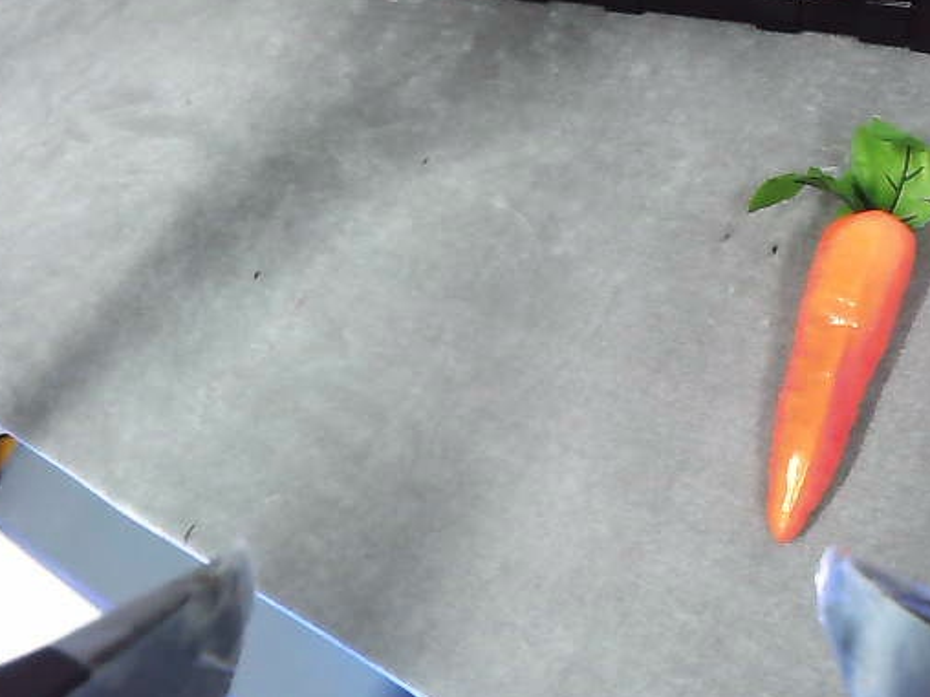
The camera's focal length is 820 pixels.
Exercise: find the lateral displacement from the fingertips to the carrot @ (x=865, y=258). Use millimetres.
Right 131 millimetres

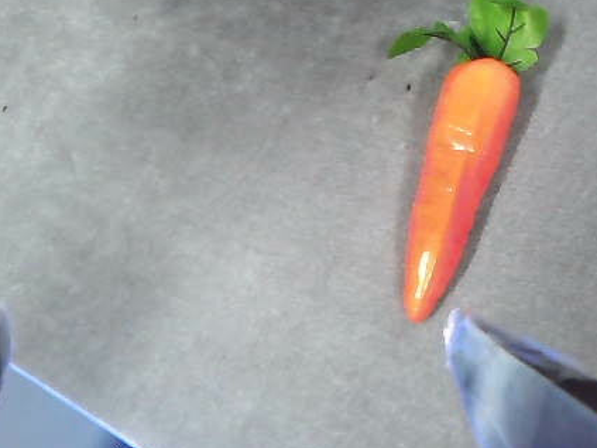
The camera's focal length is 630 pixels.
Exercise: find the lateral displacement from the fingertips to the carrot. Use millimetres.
Right 144 millimetres

